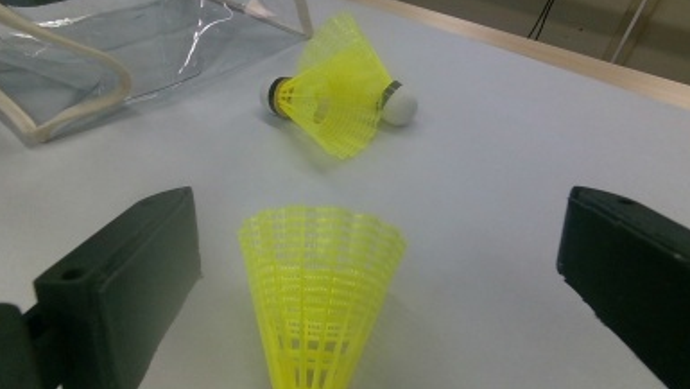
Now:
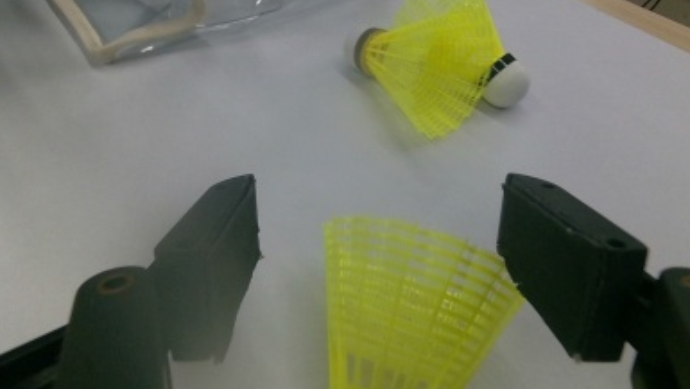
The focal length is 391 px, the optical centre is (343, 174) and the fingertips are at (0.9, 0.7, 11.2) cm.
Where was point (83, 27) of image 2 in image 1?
[16, 114]
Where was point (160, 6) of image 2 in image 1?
[89, 86]
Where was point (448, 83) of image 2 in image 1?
[352, 112]
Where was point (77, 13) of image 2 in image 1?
[9, 103]
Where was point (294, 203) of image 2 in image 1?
[228, 229]
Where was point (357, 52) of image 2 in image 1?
[271, 99]
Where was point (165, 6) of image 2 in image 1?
[94, 86]
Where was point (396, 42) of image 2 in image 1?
[299, 85]
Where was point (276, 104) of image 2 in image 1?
[206, 153]
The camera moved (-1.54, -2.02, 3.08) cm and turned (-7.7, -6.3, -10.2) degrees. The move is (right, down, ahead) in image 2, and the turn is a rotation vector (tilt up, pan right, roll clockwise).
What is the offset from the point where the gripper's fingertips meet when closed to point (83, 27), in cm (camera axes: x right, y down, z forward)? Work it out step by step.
In image 1: (16, 114)
Lens distortion: small
With the camera's turn undone = (16, 114) rotated by (7.7, 6.3, 10.2) degrees = (92, 14)
Shift in y = 14 − 27 = -13 px
Pixels from centre = 14 − 174 = -160 px
Depth = (focal length × move down − pixels from centre × move ahead) ÷ shift = (391 × (-2.02) − (-160) × 3.08) ÷ (-13) = (-789.82 − (-492.8)) ÷ (-13) = -297.02 ÷ (-13) = 22.8 cm
Right of the camera ≈ -15.4 cm
Down from the camera ≈ -8.7 cm
From the fingertips = (right, down, depth) − fingertips = (-15.4, -8.7, 22.8) − (0.9, 0.7, 11.2) = (-16.3, -9.4, 11.6) cm
Between the fingers? no
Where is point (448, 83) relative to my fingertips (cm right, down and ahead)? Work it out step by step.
In image 1: (352, 112)
Lens distortion: small
With the camera's turn undone = (352, 112) rotated by (7.7, 6.3, 10.2) degrees = (412, 63)
Shift in x = 412 − 448 = -36 px
Pixels from centre = 412 − 343 = 69 px
Depth = (focal length × move right − pixels from centre × move ahead) ÷ shift = (391 × (-1.54) − 69 × 3.08) ÷ (-36) = (-602.14 − 212.52) ÷ (-36) = -814.66 ÷ (-36) = 22.6 cm
Right of the camera = (x − centre x) × depth ÷ focal length = (448 − 343) × 22.6 ÷ 391 = 6.1 cm
Down from the camera = (y − centre y) × depth ÷ focal length = (83 − 174) × 22.6 ÷ 391 = -5.3 cm
From the fingertips = (right, down, depth) − fingertips = (6.1, -5.3, 22.6) − (0.9, 0.7, 11.2) = (5.2, -6.0, 11.4) cm
Between the fingers? no
